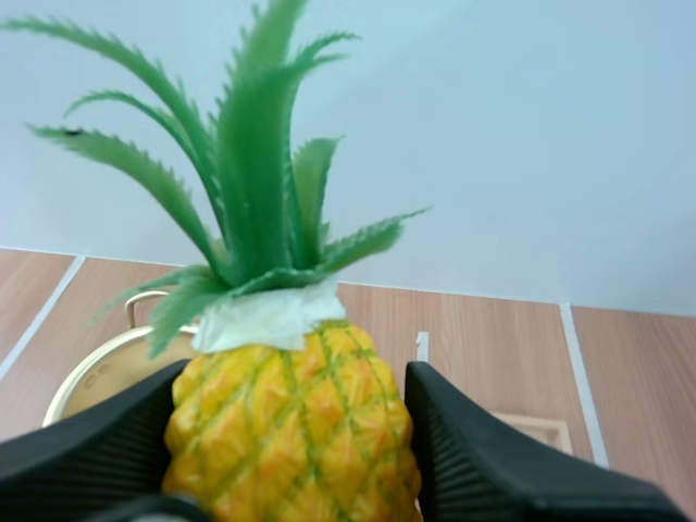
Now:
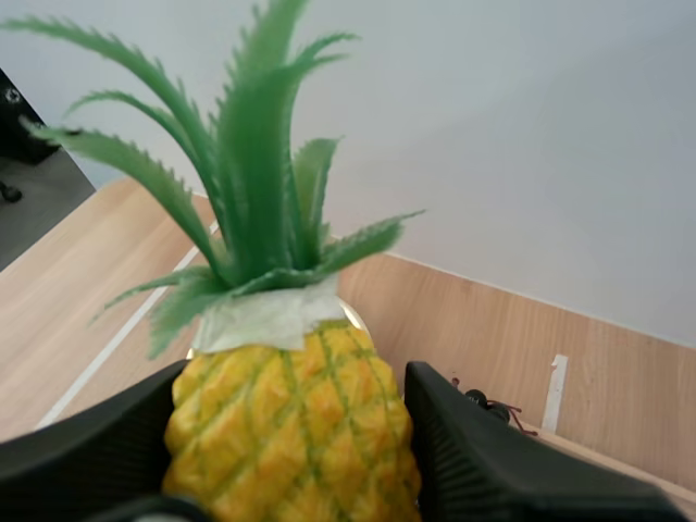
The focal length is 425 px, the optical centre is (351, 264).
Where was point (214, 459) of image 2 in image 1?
moved
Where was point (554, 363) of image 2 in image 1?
[417, 340]
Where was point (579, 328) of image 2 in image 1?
[433, 305]
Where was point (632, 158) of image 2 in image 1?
[427, 150]
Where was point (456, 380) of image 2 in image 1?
hidden
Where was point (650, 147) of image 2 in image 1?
[437, 139]
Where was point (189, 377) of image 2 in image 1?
on the gripper
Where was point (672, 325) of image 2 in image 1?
[503, 285]
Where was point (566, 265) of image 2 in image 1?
[408, 252]
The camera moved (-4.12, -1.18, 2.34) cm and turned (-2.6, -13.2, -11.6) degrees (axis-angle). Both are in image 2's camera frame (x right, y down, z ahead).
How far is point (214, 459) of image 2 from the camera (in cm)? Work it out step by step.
Match in image 1: it moved, so can't triangulate
Depth: about 8.1 cm
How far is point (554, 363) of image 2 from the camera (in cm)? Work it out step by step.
Match in image 1: (417, 340)
Lens distortion: small
Without the rotation = (417, 340) rotated by (2.6, 13.2, 11.6) degrees = (505, 347)
Parallax in x = 505 - 554 = -49 px
Pixels from centre = 505 - 351 = 154 px
Depth = (focal length * move right - pixels from centre * move ahead) / parallax = (425 * (-4.12) - 154 * 2.34) / (-49) = (-1751 - 360.36) / (-49) = -2111.36 / (-49) = 43.1 cm
